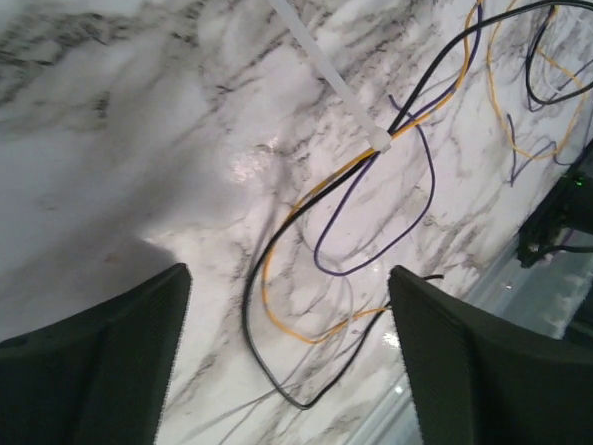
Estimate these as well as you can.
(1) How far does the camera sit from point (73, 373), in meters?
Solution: The camera is 0.072 metres from point (73, 373).
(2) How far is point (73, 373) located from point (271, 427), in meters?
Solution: About 0.184 metres, straight-line.
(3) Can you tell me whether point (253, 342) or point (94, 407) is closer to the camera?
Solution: Point (94, 407) is nearer.
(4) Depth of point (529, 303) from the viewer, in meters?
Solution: About 0.553 metres.
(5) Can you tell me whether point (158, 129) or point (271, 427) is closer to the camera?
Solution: The nearer one is point (158, 129).
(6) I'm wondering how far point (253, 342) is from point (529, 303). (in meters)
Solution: ~0.506 metres
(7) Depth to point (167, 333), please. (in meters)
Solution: Somewhere near 0.124 metres.
